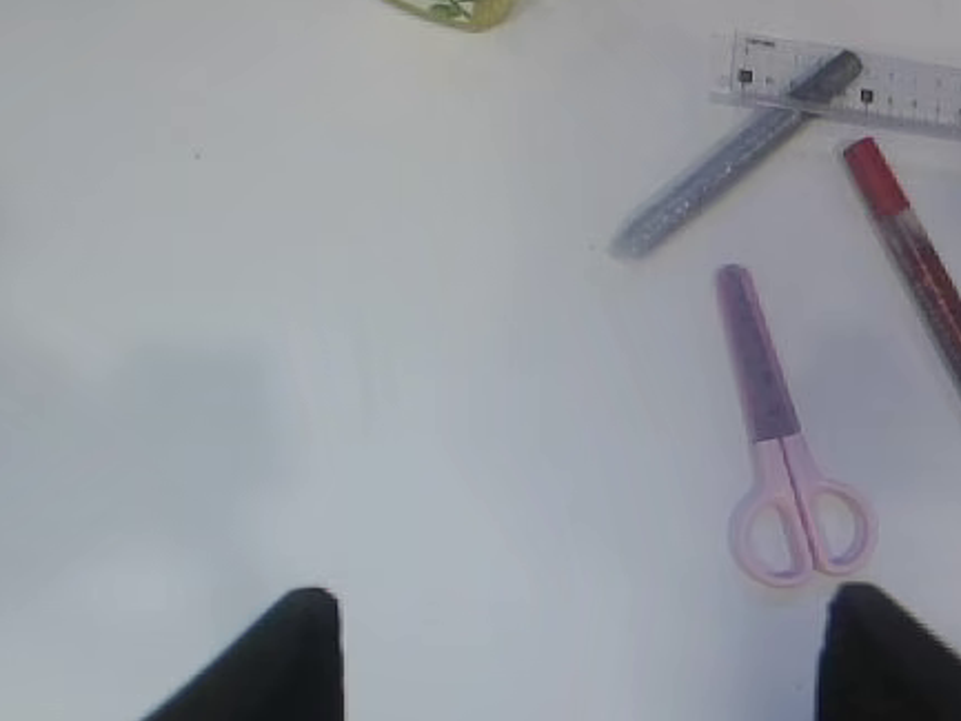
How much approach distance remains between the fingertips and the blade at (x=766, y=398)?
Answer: About 0.277 m
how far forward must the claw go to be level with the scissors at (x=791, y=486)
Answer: About 0.262 m
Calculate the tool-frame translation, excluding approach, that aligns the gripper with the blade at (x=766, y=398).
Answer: Right by 0.072 m / down by 0.082 m
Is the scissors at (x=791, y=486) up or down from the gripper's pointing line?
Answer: Down
